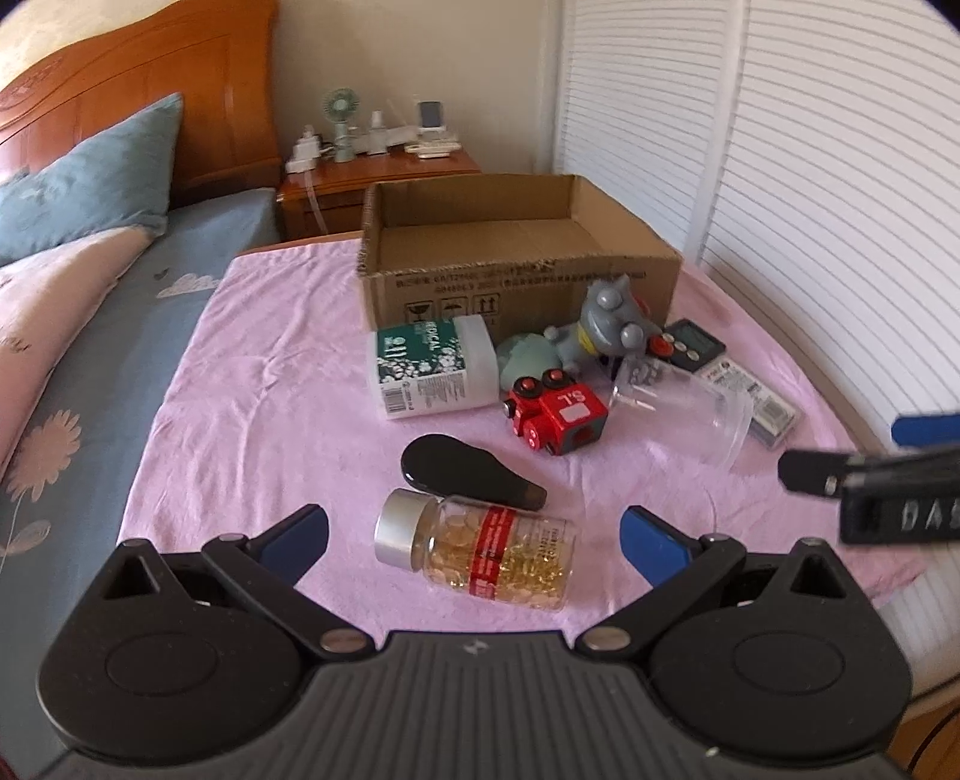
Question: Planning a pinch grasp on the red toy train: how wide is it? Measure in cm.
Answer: 5.6 cm

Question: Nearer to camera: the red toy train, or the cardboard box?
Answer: The red toy train

